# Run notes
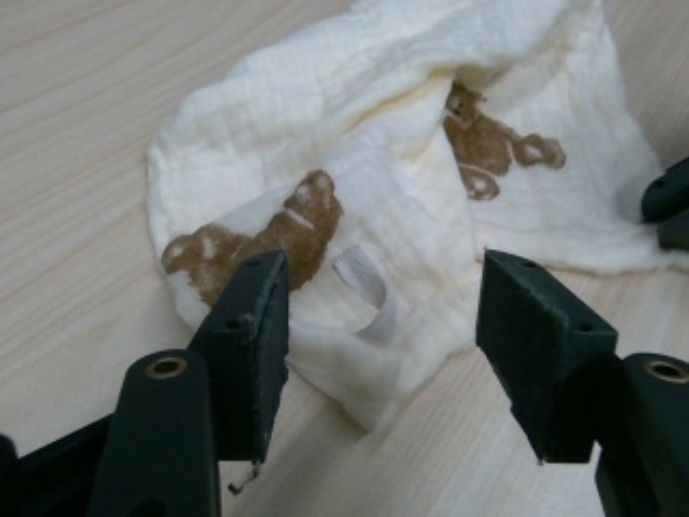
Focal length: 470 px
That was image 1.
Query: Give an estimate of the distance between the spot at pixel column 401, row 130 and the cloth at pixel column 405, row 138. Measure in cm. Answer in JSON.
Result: {"result_cm": 0.4}
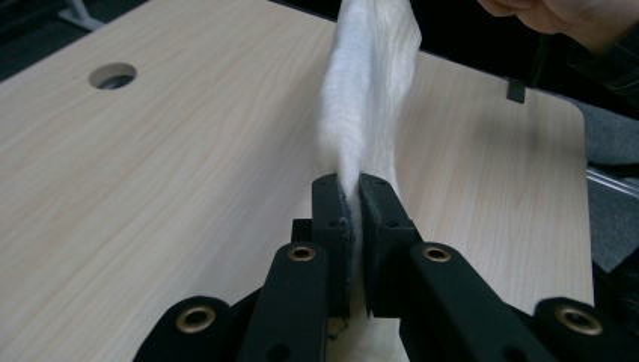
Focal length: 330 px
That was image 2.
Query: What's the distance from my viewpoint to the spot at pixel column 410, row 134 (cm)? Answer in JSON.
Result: {"result_cm": 35.3}
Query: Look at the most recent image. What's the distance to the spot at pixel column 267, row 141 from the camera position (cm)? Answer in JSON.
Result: {"result_cm": 32.9}
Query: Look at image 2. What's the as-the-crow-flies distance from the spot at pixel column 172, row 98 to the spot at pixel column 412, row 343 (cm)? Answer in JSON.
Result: {"result_cm": 35.5}
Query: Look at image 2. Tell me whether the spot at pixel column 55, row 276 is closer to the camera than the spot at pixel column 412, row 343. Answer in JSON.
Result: {"result": false}
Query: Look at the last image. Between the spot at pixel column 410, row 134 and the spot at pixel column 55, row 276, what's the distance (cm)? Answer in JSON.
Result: {"result_cm": 33.6}
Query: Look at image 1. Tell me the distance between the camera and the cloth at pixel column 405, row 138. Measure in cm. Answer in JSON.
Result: {"result_cm": 18.3}
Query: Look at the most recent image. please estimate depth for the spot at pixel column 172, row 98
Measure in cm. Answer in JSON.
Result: {"result_cm": 35.2}
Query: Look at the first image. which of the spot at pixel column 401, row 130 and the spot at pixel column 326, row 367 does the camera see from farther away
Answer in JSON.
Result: {"result": "spot at pixel column 401, row 130"}
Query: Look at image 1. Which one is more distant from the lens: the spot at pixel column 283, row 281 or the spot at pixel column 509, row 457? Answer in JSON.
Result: {"result": "spot at pixel column 509, row 457"}
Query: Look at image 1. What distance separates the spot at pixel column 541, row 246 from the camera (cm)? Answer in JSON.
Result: {"result_cm": 18.8}
